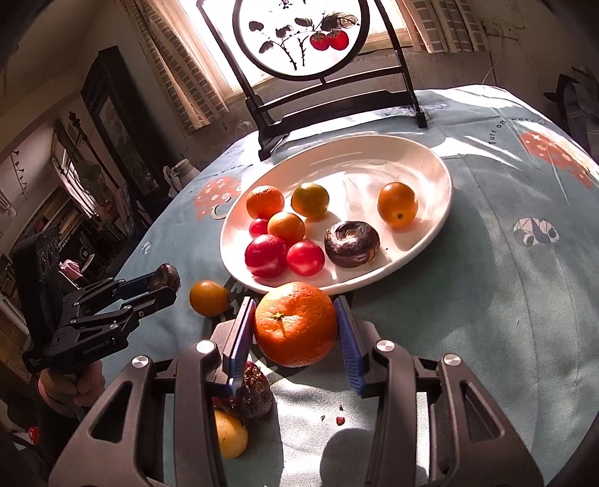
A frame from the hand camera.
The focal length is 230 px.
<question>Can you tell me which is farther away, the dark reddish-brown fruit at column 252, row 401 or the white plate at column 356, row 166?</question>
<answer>The white plate is farther.</answer>
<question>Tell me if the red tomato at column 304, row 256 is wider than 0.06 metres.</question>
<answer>nope</answer>
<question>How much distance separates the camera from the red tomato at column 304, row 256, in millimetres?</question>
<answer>183 millimetres or so.</answer>
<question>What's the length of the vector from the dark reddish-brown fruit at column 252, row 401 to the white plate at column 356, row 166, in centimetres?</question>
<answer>Around 29.0 centimetres.</answer>
